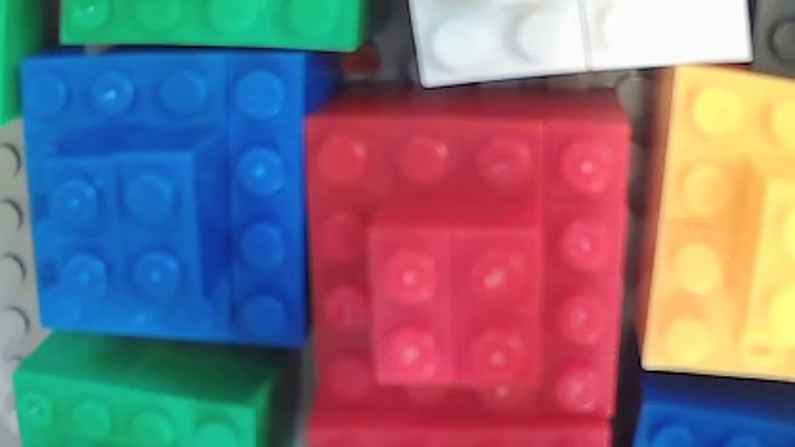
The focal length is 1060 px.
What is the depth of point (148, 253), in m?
0.096
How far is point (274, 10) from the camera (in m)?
0.097
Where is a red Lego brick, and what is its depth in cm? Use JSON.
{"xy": [469, 211], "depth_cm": 9.7}
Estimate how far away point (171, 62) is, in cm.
10.0
